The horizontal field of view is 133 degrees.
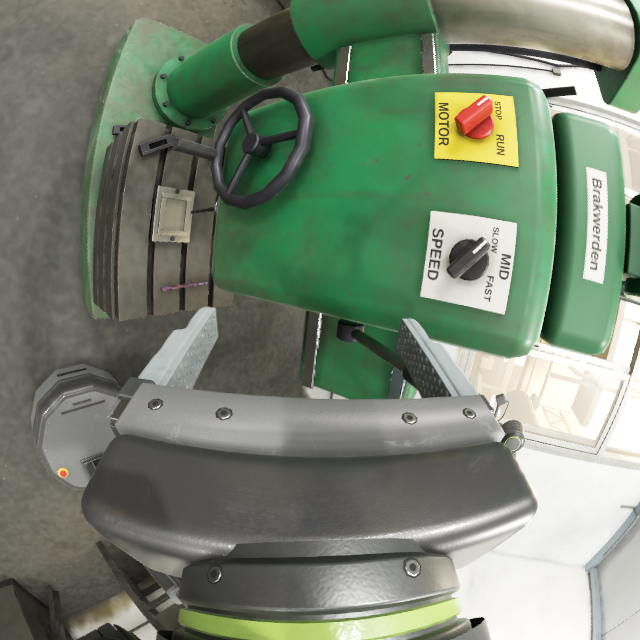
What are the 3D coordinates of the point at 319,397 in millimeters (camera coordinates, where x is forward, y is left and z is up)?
(2441, 5, -702)

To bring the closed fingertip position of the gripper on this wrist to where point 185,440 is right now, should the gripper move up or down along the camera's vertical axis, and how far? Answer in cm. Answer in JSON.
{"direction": "down", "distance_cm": 2.5}

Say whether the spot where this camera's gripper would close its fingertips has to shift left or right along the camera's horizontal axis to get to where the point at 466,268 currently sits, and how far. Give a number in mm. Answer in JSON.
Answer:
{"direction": "right", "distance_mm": 126}

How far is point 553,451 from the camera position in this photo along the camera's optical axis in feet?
4.605

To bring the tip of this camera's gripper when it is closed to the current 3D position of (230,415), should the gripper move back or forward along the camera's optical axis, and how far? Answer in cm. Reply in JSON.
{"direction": "back", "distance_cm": 9.7}

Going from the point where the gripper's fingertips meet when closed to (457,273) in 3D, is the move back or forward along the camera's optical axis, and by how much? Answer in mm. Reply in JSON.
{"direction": "forward", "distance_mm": 41}

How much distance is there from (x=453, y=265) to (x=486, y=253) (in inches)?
1.54

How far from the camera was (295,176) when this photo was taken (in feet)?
1.030

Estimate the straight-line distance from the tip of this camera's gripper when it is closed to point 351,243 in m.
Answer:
0.157

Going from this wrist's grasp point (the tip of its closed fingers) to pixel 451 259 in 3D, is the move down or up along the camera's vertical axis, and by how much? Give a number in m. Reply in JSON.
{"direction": "up", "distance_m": 0.059}

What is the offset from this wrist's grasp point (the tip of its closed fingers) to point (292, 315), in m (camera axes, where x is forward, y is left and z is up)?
(2.004, 0.210, 0.040)

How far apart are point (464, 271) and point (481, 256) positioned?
2.0 cm

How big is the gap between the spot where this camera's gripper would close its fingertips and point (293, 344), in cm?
212.0

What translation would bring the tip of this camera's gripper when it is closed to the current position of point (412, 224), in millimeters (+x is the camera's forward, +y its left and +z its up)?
(86, -97, 98)

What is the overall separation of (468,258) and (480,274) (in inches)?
1.10

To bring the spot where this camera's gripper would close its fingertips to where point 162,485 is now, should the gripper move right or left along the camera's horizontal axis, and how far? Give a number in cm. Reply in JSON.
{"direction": "left", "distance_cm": 2.6}

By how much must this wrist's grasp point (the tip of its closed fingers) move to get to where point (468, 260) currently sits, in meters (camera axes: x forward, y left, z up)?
(0.034, -0.126, 0.053)

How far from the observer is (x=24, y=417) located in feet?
2.070

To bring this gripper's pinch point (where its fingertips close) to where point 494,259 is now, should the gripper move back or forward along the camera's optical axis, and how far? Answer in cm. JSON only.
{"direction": "forward", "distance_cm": 4.7}

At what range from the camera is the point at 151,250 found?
2.111 ft
